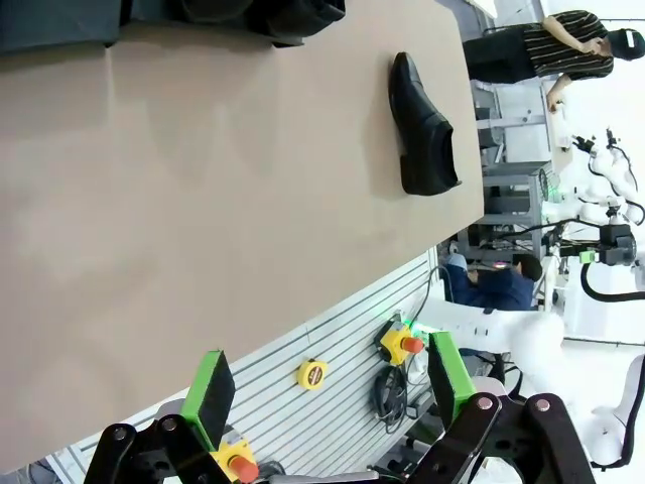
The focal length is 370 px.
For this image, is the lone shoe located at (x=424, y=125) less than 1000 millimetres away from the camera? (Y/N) Y.
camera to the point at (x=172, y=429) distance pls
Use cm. Around 9.7 centimetres.
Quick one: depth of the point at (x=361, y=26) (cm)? Around 55.8 centimetres.
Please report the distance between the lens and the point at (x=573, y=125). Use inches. Around 108.1 inches.
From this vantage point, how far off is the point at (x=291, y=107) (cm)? Around 47.0 centimetres.
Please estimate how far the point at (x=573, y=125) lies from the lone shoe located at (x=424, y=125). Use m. Around 3.192 metres.
